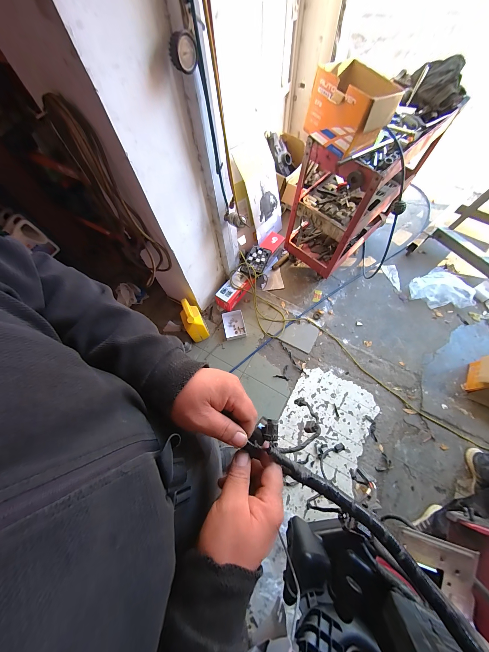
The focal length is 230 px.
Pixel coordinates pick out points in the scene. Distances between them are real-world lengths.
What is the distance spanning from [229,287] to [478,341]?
1.604 metres

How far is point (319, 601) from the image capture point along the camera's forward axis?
17.31 inches

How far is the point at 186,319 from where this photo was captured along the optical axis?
4.270ft

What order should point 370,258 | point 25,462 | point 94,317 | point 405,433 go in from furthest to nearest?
point 370,258, point 405,433, point 94,317, point 25,462

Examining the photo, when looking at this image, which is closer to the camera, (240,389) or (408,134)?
(240,389)

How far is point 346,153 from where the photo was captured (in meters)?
0.941

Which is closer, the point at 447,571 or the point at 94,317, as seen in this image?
the point at 94,317

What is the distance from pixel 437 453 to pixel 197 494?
1.485 meters

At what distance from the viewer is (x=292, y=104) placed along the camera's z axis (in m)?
1.863

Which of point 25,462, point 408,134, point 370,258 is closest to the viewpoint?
point 25,462

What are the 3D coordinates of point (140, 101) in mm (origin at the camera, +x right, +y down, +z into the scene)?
(-279, -601, 627)

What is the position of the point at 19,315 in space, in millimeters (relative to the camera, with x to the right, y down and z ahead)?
(-219, -10, 228)

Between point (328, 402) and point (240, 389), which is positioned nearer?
point (240, 389)

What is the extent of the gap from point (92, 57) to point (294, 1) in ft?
5.432

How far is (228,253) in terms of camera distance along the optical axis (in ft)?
4.622

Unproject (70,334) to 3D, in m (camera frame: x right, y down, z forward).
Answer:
(-0.210, 0.011, 0.282)

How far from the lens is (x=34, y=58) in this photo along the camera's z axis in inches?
21.94

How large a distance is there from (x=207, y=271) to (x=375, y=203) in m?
1.038

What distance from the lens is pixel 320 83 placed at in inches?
34.54

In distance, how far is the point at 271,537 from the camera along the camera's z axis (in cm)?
25.1

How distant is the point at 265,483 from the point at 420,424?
141.3 centimetres

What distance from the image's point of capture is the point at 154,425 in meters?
0.300

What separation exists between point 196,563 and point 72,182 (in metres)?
1.544
